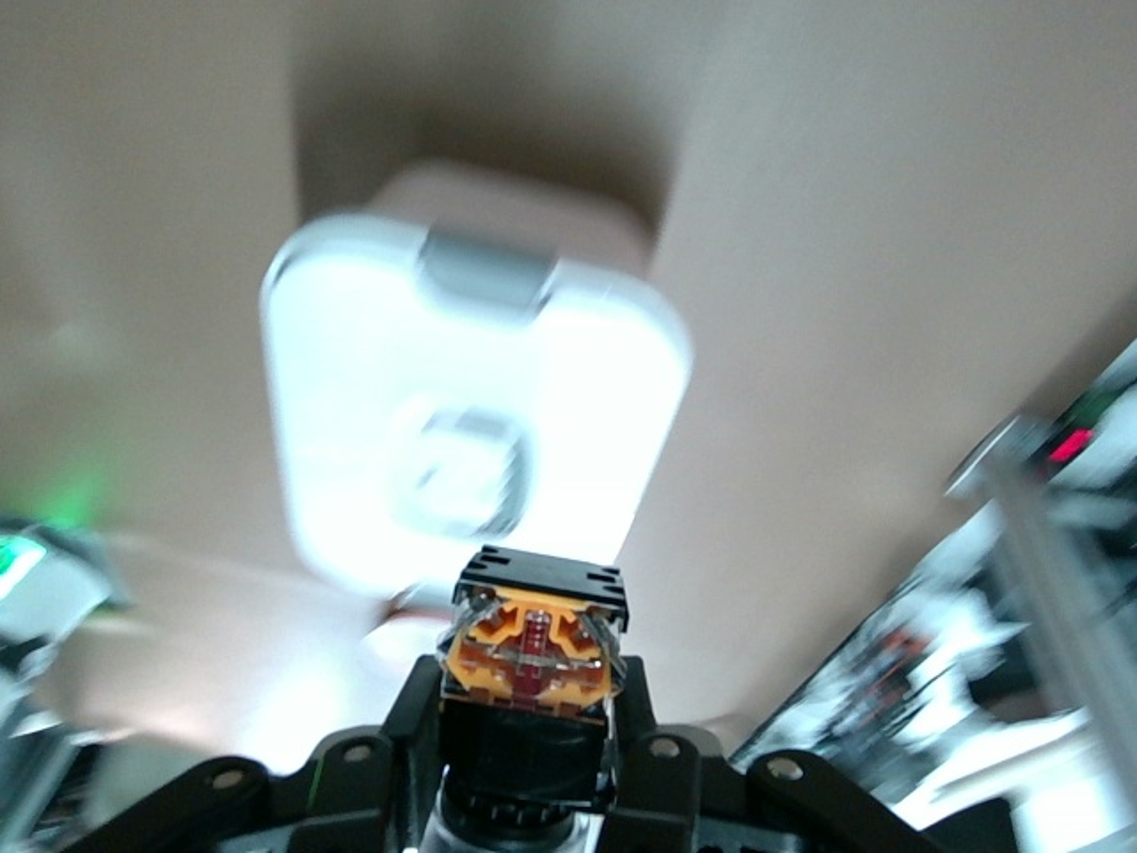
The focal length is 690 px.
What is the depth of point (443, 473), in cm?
45.5
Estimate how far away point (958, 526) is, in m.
0.681
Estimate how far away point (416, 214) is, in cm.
35.6
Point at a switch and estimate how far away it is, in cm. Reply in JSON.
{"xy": [530, 651], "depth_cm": 13.7}
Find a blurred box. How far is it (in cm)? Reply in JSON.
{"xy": [471, 391], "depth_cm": 40.3}
